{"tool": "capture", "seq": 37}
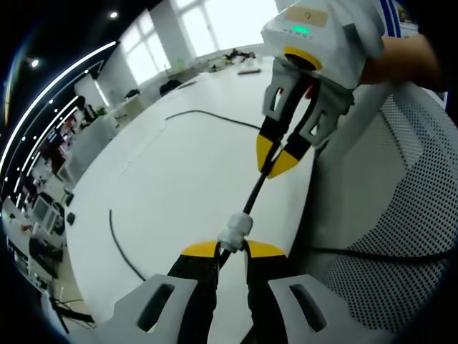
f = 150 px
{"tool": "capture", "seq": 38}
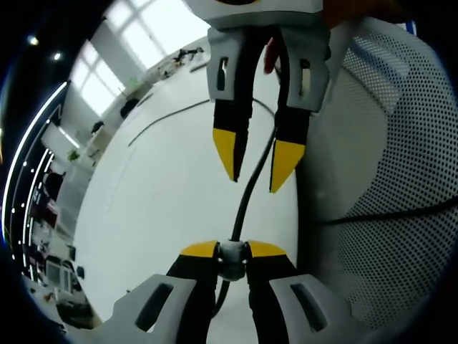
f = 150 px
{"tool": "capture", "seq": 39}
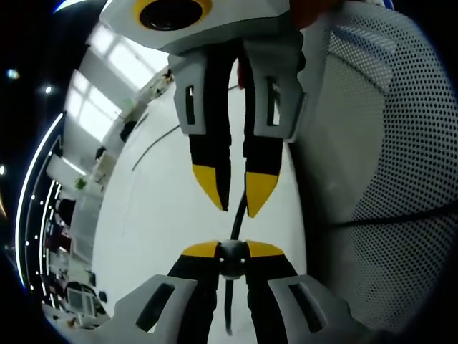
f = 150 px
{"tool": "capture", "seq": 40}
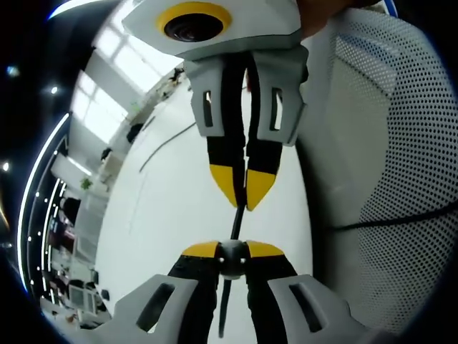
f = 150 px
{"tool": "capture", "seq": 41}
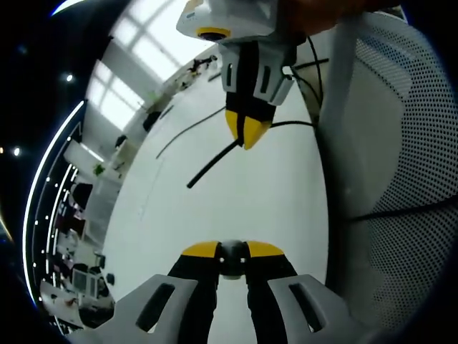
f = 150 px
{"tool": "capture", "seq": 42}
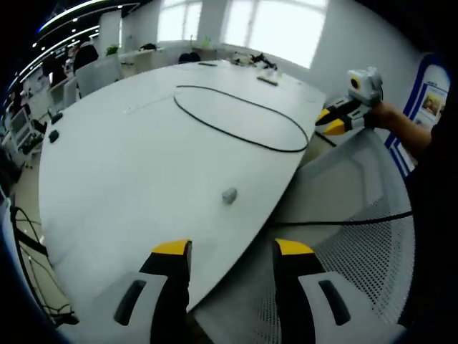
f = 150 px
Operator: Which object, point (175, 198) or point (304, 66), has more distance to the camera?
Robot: My answer is point (304, 66).
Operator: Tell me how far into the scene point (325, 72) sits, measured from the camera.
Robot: Looks like 149.2 cm.
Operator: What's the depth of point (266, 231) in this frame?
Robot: It's about 28.7 cm away.
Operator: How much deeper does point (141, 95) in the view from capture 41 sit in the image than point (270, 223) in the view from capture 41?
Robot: By about 207.9 cm.
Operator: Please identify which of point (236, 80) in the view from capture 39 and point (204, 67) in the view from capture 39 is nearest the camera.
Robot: Point (204, 67) in the view from capture 39 is the nearer one.
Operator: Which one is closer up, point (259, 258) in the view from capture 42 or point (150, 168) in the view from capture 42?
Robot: It looks like point (259, 258) in the view from capture 42 is nearer.
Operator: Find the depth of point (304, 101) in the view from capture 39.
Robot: 6.5 cm.
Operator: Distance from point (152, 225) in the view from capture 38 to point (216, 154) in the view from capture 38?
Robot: That's roughly 20.9 cm.
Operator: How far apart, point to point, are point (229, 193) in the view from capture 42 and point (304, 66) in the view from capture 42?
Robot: The distance is about 237.5 cm.
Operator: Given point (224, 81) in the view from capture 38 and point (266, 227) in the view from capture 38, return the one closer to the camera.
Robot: It looks like point (224, 81) in the view from capture 38 is nearer.
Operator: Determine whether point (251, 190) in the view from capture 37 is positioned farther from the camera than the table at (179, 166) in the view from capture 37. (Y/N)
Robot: N
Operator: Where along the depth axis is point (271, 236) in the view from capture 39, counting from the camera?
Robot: Roughly 19.6 cm from the viewpoint.
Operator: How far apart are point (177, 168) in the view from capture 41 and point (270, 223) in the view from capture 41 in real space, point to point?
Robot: Close to 37.0 cm.
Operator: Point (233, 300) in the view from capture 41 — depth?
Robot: 18.5 cm, roughly.
